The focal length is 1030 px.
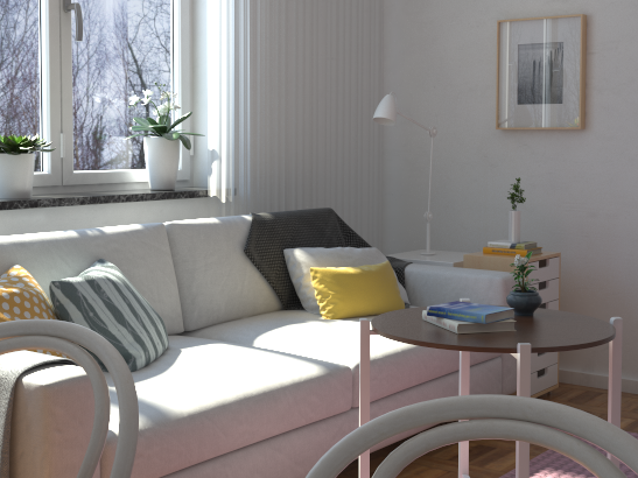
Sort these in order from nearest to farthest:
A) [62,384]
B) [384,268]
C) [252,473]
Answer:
1. [62,384]
2. [252,473]
3. [384,268]

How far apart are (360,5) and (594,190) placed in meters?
1.44

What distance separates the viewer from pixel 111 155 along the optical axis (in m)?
4.28

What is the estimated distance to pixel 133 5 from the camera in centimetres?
432

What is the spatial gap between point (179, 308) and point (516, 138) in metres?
2.07

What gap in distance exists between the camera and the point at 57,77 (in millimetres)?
3981

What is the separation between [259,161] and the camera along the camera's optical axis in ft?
14.9

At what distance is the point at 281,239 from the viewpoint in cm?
420

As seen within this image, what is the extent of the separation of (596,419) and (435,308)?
175cm

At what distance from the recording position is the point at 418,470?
3.63 meters

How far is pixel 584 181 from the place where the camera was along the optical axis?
4.81 meters

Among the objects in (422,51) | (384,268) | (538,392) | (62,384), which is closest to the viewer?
(62,384)

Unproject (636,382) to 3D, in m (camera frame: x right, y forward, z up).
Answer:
(1.43, 4.72, -0.65)

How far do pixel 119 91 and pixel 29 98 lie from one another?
1.52 feet

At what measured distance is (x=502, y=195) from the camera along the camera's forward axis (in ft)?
16.6

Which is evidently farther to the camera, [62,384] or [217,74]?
[217,74]

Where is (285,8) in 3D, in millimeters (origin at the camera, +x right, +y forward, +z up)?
(-152, 4598, 1032)

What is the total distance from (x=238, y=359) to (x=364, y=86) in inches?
90.1

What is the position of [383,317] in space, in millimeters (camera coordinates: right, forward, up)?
(171, 2766, -209)

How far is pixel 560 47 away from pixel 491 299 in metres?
1.34

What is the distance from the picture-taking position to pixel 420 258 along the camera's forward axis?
189 inches

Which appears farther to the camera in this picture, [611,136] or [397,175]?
[397,175]

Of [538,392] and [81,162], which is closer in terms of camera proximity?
[81,162]
